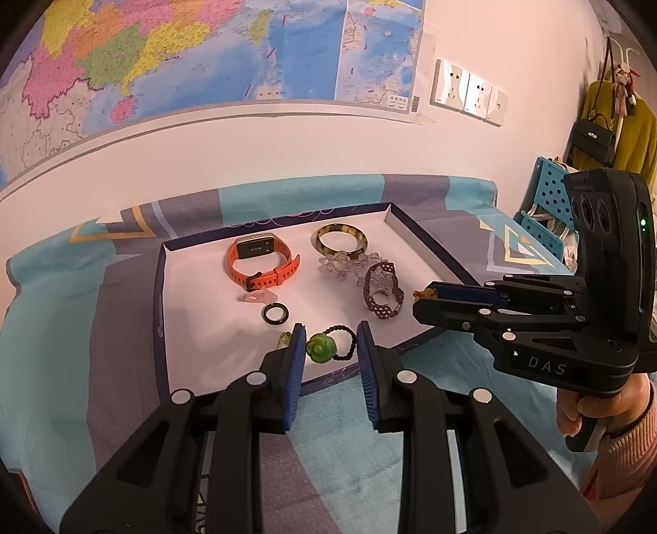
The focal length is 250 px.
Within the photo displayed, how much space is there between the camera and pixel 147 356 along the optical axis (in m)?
0.164

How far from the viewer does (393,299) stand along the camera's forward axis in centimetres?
24.6

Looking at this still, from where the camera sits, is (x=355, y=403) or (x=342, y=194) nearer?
(x=355, y=403)

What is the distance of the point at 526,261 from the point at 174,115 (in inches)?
21.80

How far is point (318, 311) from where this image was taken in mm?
226

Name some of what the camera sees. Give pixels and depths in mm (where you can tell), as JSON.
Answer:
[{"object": "green carved pendant", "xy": [321, 347], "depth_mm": 120}, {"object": "shallow white tray", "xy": [173, 296], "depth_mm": 214}, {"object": "patterned bedspread", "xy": [103, 370]}]

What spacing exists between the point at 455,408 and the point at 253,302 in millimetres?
194

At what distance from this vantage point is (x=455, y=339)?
0.217m

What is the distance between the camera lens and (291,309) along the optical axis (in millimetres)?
224

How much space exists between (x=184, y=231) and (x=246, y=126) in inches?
6.25

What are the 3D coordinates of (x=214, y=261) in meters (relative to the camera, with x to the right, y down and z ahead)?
(-0.125, -0.005, 0.256)

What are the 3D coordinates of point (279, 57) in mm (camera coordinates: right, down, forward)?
(-61, -253, 225)

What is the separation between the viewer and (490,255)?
0.328 m

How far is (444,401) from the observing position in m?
0.068

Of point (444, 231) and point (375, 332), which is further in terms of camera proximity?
point (444, 231)

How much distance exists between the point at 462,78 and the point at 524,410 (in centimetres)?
50.6

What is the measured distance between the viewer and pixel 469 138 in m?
0.424

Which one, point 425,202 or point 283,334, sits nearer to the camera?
point 283,334
